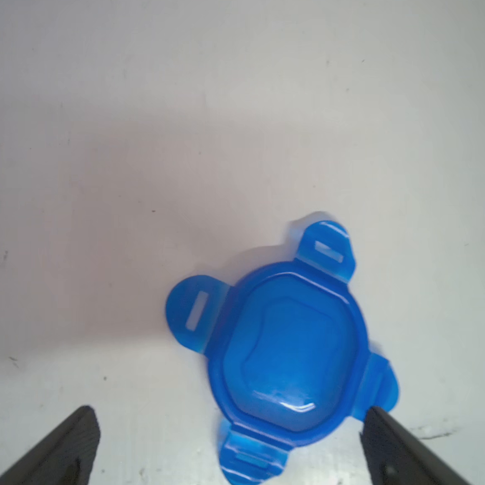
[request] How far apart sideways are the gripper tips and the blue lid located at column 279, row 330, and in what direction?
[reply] 3.2 centimeters to the right to line up with the blue lid located at column 279, row 330.
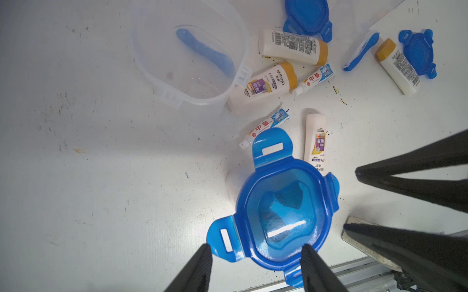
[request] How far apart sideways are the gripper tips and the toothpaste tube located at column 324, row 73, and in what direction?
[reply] 13.9 centimeters to the right to line up with the toothpaste tube located at column 324, row 73.
